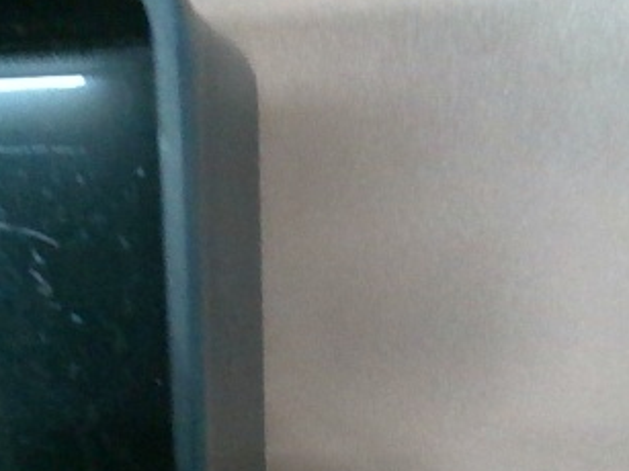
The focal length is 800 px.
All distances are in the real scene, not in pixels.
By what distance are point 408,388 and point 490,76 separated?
7.4 centimetres

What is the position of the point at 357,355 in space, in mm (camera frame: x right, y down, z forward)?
(10, 30, 195)

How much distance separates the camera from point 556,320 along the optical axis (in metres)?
0.189

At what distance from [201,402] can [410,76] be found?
0.107m

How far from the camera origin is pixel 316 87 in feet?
0.608

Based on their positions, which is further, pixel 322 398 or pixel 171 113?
pixel 322 398

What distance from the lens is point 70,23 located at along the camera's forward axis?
16.3 centimetres

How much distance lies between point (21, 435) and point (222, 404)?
122 mm

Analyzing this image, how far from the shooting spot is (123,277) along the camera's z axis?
198 mm

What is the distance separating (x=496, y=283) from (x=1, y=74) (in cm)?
12.9

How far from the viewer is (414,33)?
0.596 feet

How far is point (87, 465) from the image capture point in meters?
0.207

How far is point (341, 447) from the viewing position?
0.200 m

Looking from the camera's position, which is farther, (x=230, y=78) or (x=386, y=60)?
(x=386, y=60)

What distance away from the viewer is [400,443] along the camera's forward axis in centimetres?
19.8

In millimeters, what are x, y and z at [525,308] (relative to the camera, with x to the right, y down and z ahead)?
(49, 17, 189)

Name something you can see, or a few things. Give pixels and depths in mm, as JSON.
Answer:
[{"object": "box", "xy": [201, 357], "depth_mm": 99}]

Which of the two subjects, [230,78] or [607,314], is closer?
[230,78]
